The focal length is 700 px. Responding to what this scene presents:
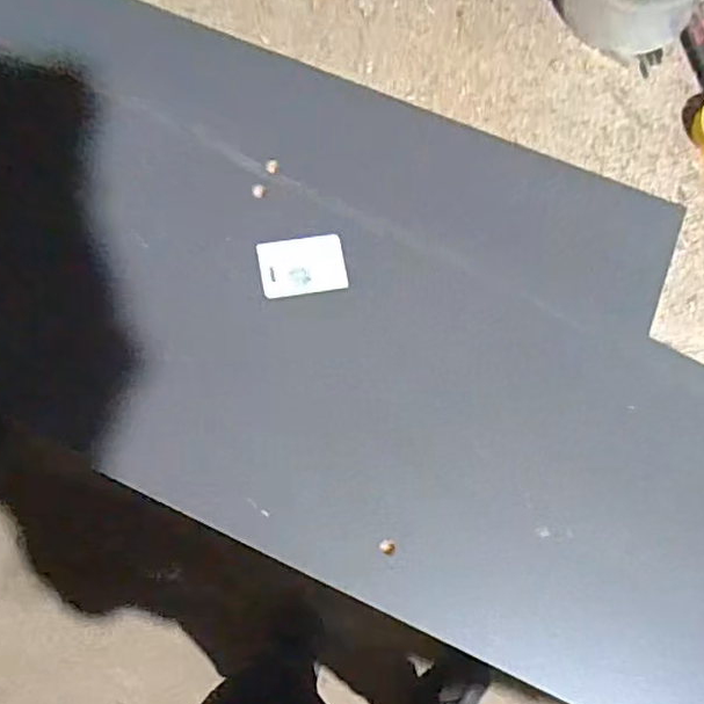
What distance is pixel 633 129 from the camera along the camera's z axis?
0.62 meters

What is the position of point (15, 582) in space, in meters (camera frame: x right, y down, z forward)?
(-0.682, 0.470, 1.351)

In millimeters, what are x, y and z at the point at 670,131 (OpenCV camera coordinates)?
(265, -175, 627)

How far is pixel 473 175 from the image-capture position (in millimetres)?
556

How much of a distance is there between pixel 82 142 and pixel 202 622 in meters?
1.10

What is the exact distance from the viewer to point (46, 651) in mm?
1355

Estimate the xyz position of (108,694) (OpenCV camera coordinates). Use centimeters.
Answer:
(-51.8, 72.3, 136.6)

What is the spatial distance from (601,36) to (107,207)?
1.404 ft

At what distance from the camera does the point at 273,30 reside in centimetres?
63.2

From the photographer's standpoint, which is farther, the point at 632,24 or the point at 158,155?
the point at 632,24

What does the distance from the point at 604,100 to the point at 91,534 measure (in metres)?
1.20

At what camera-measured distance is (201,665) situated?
1364 mm

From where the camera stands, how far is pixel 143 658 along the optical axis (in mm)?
1383

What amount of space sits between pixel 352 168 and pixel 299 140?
0.145 feet

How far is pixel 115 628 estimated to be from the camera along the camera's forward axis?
1.39 meters

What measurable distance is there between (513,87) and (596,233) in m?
0.15

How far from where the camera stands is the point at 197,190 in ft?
1.77

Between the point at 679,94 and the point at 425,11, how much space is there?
22.2cm

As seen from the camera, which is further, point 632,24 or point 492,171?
point 632,24

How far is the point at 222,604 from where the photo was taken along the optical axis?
53.94 inches

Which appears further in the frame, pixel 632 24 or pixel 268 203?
pixel 632 24
